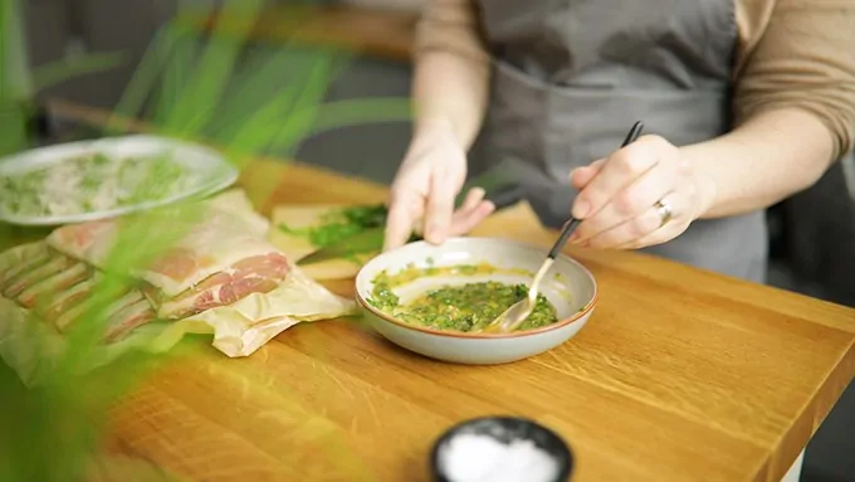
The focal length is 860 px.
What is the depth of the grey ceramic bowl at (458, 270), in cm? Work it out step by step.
Edge pixels: (355, 297), (596, 297)
Actual size parallel to the image plane ~ 26.9 cm
Size in the image = 596 - 355 = 241 px
Depth = focal length * actual size / size in the image = 860 * 26.9 / 241 = 96.0 cm
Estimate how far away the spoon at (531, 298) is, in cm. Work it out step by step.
Edge pixels: (643, 127), (493, 333)
Actual size parallel to the image plane ~ 27.5 cm
Size in the image = sqrt((643 - 493)**2 + (333 - 127)**2) = 255 px
Depth = focal length * actual size / size in the image = 860 * 27.5 / 255 = 92.7 cm
